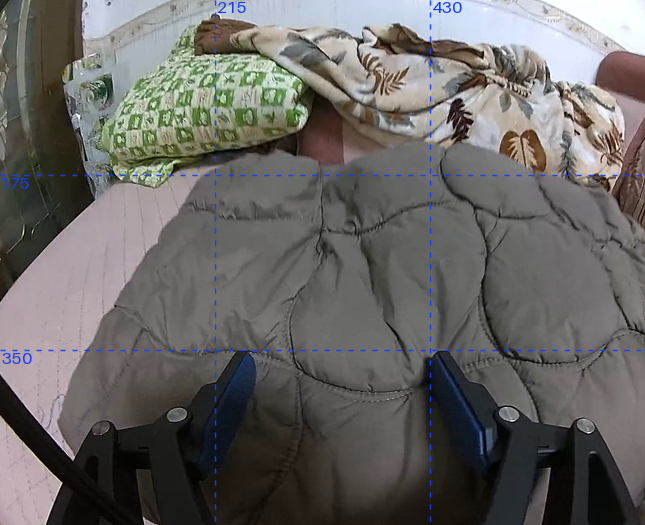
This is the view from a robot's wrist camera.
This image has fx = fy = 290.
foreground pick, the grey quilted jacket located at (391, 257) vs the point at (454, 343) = point at (454, 343)
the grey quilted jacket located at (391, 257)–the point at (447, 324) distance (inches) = 1.7
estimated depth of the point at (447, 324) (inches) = 4.2
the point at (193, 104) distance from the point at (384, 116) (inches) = 14.2
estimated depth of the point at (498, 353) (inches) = 3.7
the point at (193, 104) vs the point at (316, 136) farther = point at (316, 136)
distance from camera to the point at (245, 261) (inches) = 6.1
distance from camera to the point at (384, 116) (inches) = 18.7
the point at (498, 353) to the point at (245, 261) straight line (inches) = 5.2
